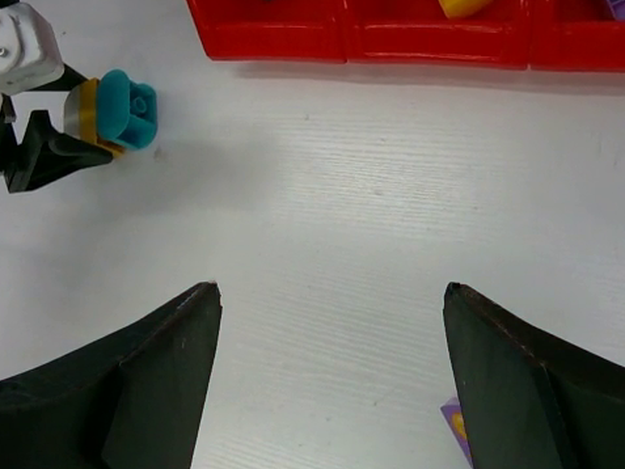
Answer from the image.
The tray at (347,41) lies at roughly 0.341 meters from the camera.
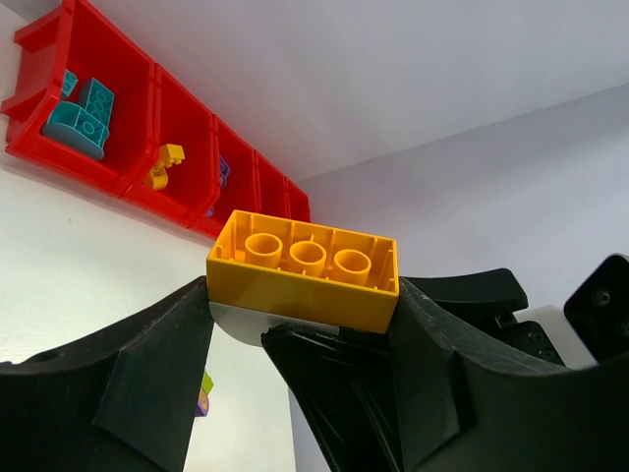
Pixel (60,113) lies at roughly 0.394 meters from the camera.
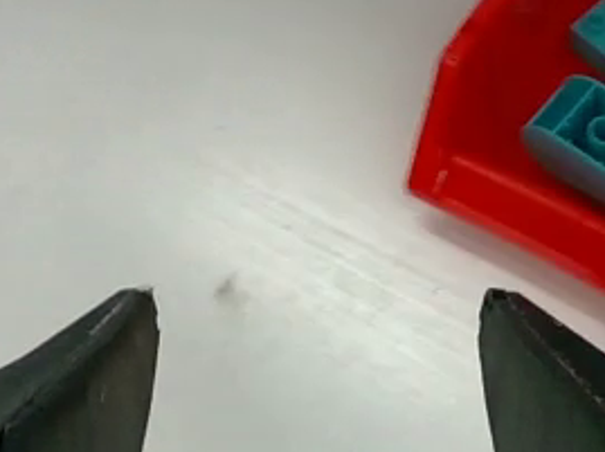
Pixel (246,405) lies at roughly 0.392 meters from the camera.
